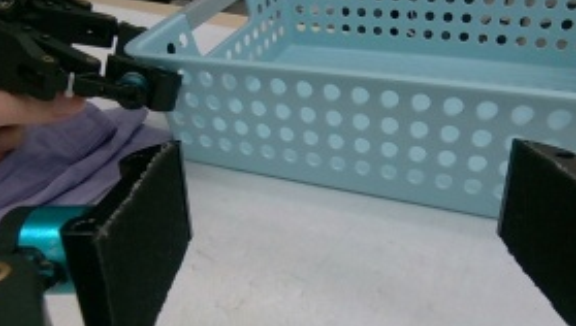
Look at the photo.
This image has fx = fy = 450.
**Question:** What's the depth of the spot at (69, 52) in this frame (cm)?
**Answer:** 23.6 centimetres

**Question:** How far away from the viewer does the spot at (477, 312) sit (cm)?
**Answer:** 19.5 centimetres

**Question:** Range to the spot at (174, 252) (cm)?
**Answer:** 9.7 centimetres

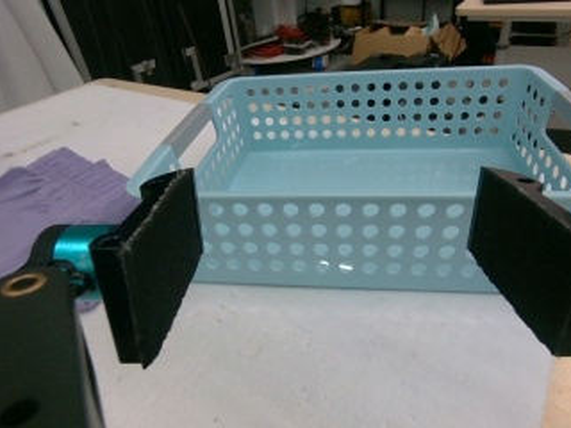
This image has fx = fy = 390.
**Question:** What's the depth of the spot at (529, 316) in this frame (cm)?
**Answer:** 8.3 centimetres

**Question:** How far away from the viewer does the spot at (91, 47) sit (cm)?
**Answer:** 178.0 centimetres

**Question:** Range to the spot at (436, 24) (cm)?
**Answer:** 223.1 centimetres

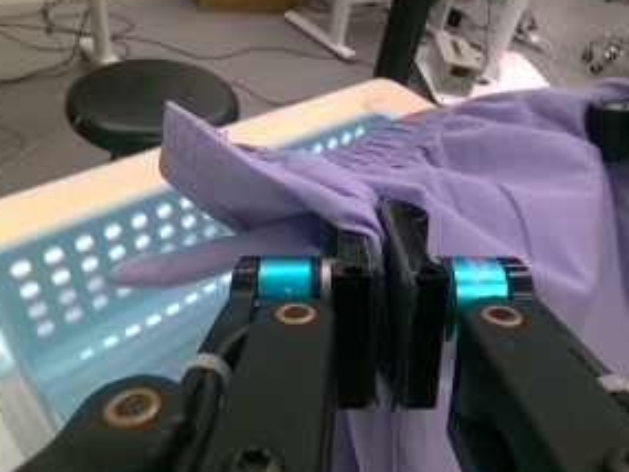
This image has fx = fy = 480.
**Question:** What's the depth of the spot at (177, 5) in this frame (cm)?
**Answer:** 229.6 centimetres

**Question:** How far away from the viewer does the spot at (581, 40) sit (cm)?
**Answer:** 285.9 centimetres

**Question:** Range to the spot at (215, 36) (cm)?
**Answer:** 212.4 centimetres

